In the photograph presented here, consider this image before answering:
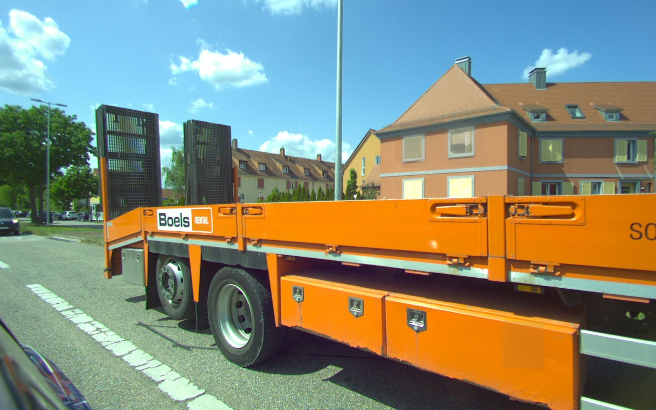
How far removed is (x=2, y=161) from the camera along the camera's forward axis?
90.2 ft

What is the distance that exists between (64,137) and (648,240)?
37.4 m

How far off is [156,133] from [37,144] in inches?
1230

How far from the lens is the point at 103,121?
5.52m

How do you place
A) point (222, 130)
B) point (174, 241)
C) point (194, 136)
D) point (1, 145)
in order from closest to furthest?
point (174, 241) → point (194, 136) → point (222, 130) → point (1, 145)

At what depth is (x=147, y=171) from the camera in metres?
6.03

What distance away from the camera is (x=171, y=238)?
159 inches

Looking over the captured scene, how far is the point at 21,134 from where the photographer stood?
28257 millimetres

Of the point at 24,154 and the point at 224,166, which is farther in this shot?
the point at 24,154

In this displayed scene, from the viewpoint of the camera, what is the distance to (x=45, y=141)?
96.8 ft

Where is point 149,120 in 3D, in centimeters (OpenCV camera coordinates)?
(-312, -147, 614)

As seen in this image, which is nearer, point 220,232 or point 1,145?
point 220,232

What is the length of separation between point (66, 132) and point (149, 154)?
1279 inches

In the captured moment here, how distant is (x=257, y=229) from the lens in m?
2.89

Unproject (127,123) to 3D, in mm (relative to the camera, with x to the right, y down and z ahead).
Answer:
(-3410, -1363, 5948)

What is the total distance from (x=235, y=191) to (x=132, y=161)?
80.4 inches

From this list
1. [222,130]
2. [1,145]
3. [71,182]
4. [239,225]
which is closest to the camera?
[239,225]

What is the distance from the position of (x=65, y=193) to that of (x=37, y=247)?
6623 centimetres

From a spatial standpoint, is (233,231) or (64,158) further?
(64,158)

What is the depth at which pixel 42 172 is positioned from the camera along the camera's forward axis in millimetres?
31212

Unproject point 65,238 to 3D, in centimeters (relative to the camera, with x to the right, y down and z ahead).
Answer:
(-1352, 178, 1792)

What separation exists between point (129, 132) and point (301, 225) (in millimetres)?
4778

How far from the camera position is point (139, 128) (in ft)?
19.5
